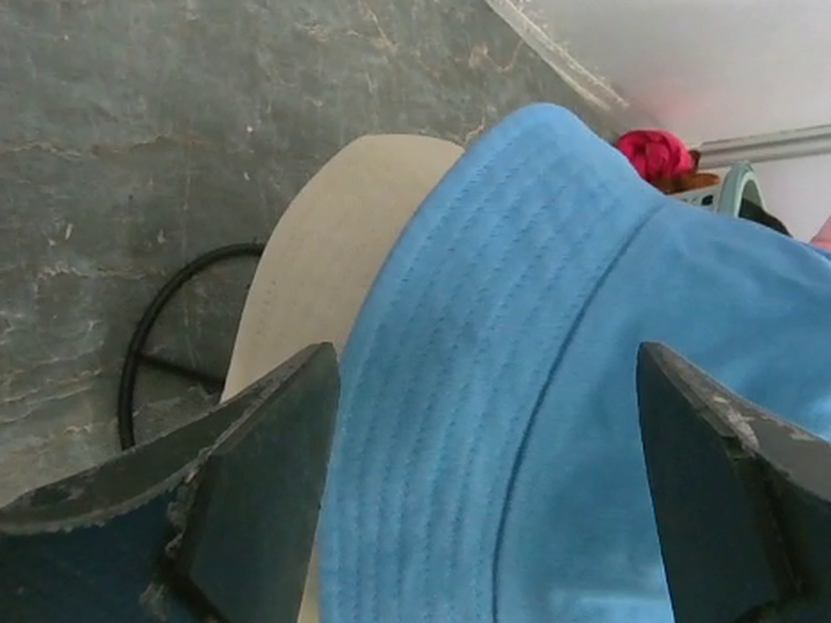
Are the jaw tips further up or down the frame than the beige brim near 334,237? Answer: down
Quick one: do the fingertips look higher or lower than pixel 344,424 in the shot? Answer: higher
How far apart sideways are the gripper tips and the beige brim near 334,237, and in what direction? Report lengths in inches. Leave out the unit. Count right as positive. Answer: -1.9
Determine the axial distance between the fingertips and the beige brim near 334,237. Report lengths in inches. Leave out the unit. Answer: 2.6
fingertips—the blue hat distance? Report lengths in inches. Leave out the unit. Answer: 2.5
